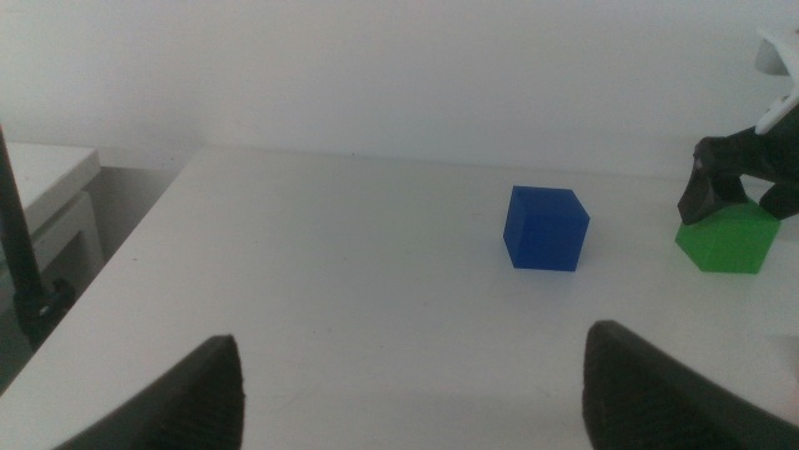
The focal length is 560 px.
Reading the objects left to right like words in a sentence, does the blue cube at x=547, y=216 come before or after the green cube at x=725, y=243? before
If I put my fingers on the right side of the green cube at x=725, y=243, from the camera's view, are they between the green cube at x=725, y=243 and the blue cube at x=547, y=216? no
